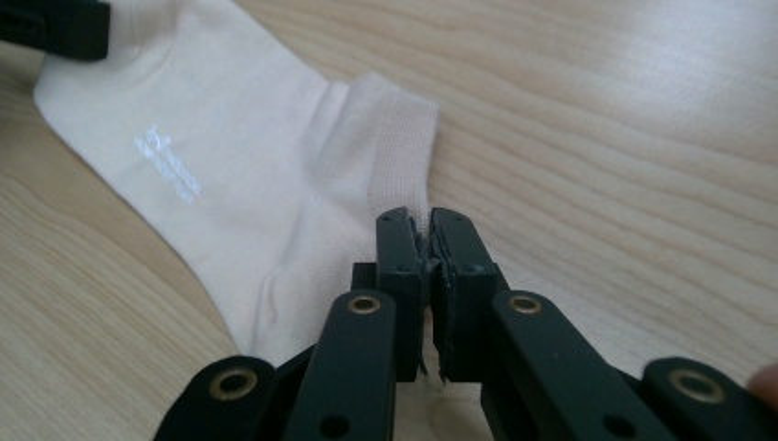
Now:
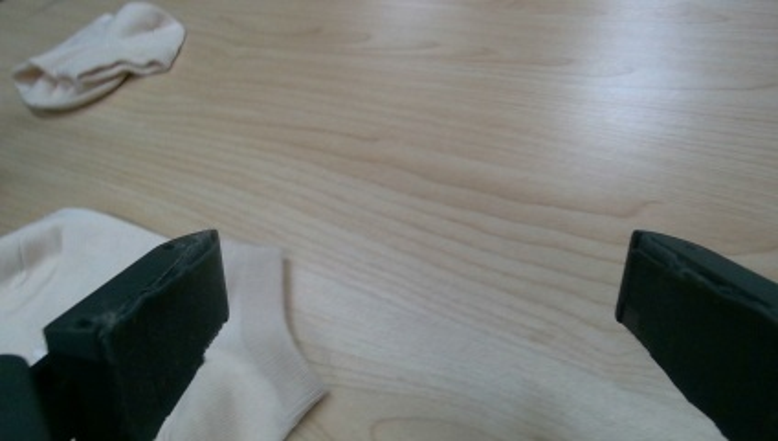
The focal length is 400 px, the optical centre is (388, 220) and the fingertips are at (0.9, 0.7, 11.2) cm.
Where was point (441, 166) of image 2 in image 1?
[541, 72]
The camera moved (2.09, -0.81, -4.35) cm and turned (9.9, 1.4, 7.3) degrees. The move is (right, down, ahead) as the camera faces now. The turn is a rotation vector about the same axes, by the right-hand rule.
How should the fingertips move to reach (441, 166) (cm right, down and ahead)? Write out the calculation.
In image 1: (541, 72)
Lens distortion: small
Without the rotation = (541, 72) rotated by (-9.9, -1.4, -7.3) degrees = (508, 131)
Shift in x = 508 - 441 = 67 px
Pixels from centre = 508 - 388 = 120 px
Depth = (focal length * move right - pixels from centre * move ahead) / shift = (400 * 2.09 - 120 * (-4.35)) / 67 = (836 - (-522)) / 67 = 1358 / 67 = 20.3 cm
Right of the camera = (x - centre x) * depth / focal length = (441 - 388) * 20.3 / 400 = 2.7 cm
Down from the camera = (y - centre y) * depth / focal length = (166 - 220) * 20.3 / 400 = -2.7 cm
From the fingertips = (right, down, depth) - fingertips = (2.7, -2.7, 20.3) - (0.9, 0.7, 11.2) = (1.8, -3.4, 9.1) cm
Between the fingers? no
